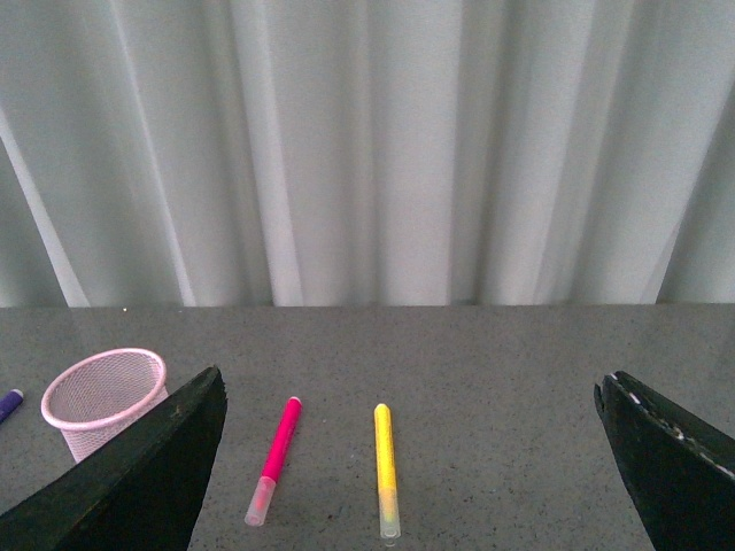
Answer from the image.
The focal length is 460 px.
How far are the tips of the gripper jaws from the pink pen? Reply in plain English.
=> Close to 348 mm.
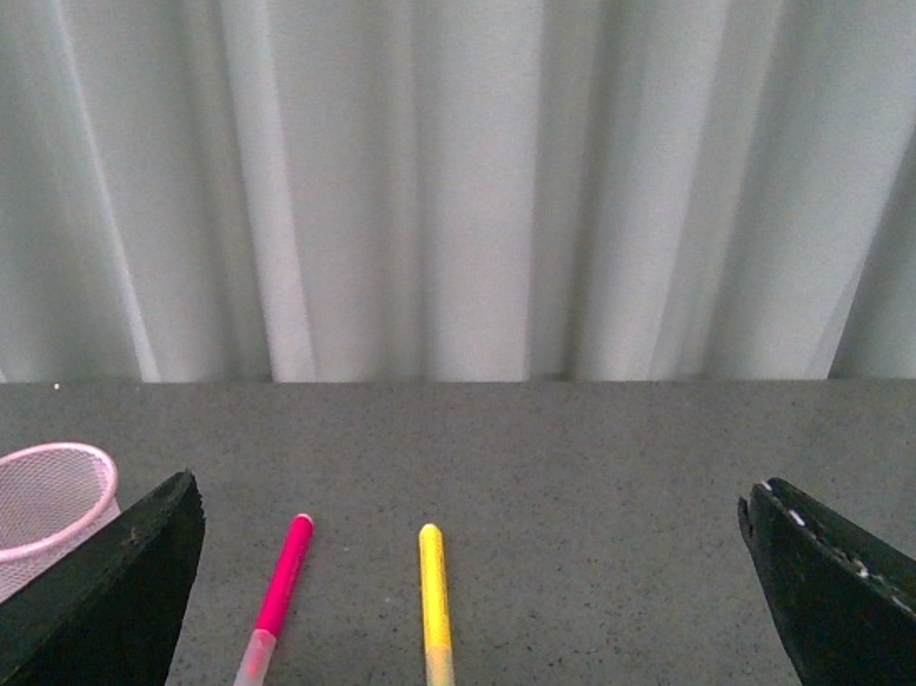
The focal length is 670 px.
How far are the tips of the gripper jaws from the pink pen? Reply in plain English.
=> Close to 349 mm.
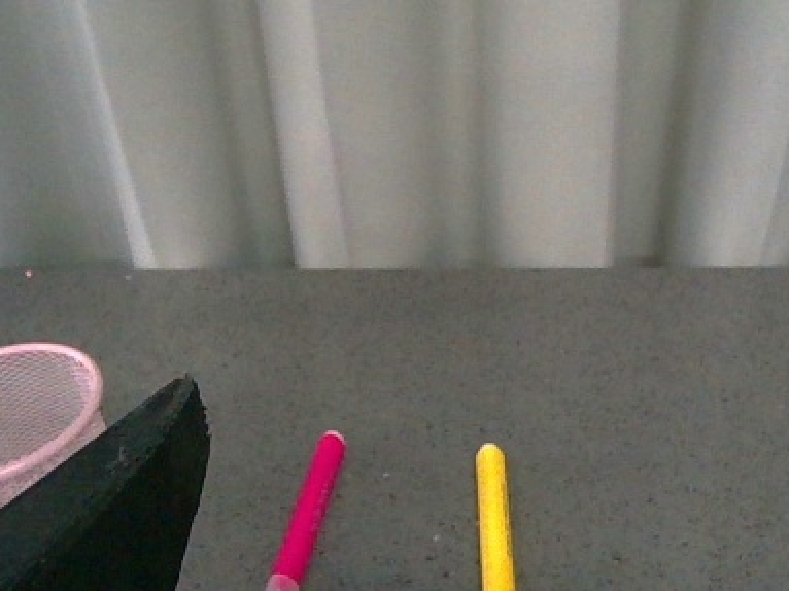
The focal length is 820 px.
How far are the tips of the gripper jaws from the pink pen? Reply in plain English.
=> Close to 350 mm.
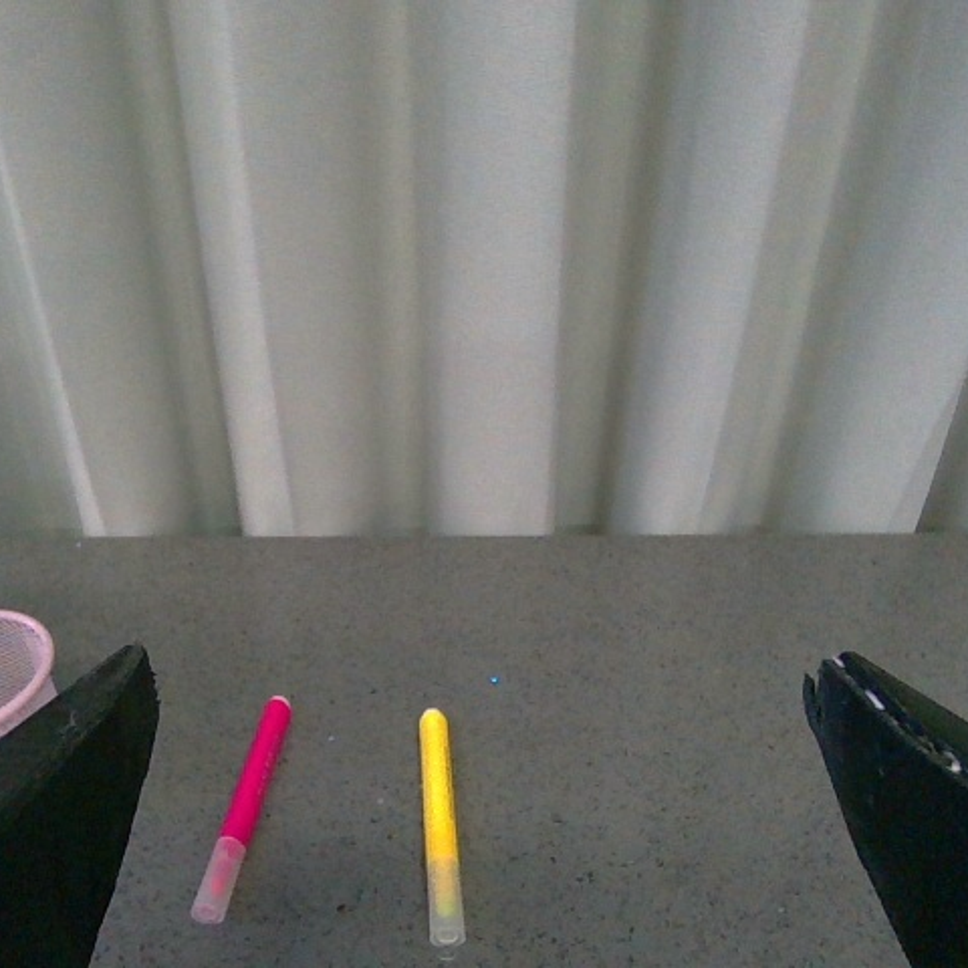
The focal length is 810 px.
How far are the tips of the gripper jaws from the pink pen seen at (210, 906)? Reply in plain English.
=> Close to 322 mm.
